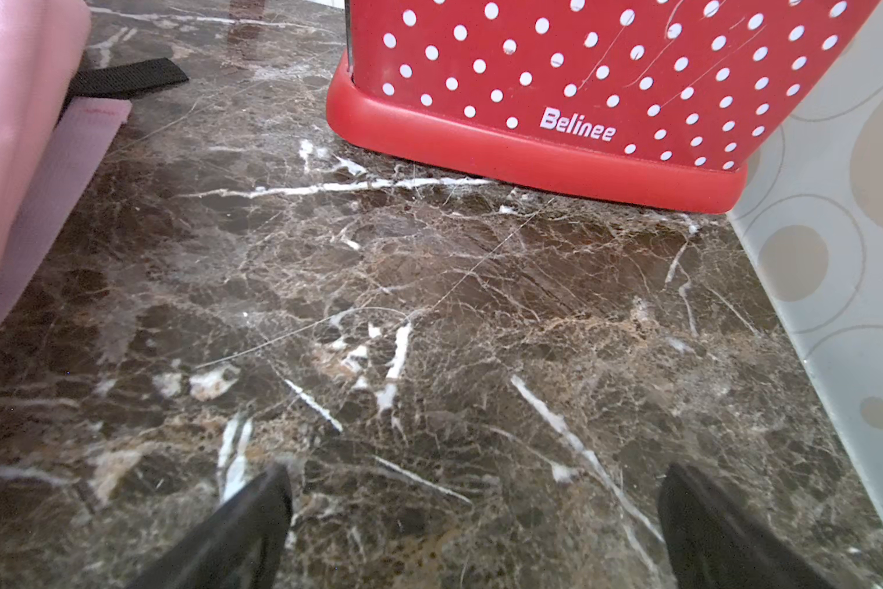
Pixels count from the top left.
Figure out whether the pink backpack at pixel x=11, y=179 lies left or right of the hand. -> left
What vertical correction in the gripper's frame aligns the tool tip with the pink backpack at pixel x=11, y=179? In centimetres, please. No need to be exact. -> up by 5 centimetres
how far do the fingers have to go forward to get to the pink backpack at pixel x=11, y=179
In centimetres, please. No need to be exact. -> 6 centimetres
